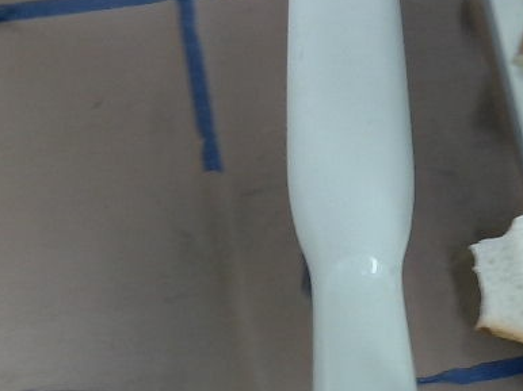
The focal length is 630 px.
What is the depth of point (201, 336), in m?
0.342
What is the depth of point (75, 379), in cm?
33.5
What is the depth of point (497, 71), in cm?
36.5
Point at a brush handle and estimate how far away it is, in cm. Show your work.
Pixel: (350, 131)
Endpoints: (301, 245), (406, 238)
Span in pixels = sqrt((406 - 301)^2 + (245 - 238)^2) = 105 px
True span ≈ 2.3 cm
Distance from the camera = focal length * true span / span in pixels = 630 * 2.3 / 105 = 13.8 cm
